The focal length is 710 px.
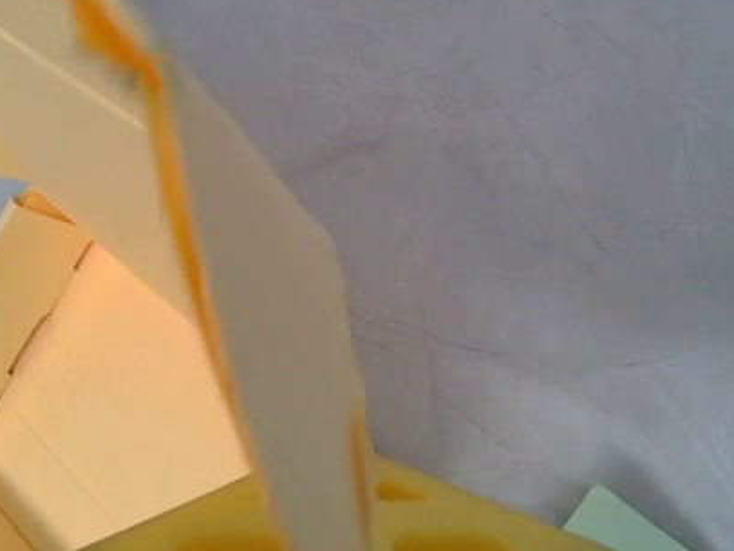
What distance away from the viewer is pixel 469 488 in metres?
0.20

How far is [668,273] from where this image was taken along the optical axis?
0.20 metres

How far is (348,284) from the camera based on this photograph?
0.741 feet

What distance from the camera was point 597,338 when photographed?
200 mm

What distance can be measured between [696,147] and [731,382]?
6.5 centimetres

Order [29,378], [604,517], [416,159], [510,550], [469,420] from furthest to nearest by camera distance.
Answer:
1. [29,378]
2. [416,159]
3. [469,420]
4. [604,517]
5. [510,550]

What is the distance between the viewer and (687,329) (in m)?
0.19

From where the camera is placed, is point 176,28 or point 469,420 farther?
point 176,28

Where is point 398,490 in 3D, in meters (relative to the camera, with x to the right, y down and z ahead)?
(0.003, 0.024, 0.082)

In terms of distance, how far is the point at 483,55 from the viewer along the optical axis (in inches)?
8.98

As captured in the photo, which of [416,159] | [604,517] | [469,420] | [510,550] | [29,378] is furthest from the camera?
[29,378]

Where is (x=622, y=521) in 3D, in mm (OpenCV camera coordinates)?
(62, 60, 181)

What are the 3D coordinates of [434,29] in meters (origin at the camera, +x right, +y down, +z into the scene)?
(0.023, -0.083, 0.235)

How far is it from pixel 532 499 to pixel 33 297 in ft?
0.57

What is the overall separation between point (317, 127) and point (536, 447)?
12.3 cm

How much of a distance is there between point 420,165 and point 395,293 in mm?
42

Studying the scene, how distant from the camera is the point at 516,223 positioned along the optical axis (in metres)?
0.21

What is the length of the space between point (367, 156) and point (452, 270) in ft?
0.16

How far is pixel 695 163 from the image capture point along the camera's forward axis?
20.2 cm

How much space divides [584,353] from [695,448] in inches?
1.38

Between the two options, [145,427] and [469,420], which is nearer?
[469,420]

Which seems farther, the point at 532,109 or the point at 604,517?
the point at 532,109

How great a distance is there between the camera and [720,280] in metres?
0.19
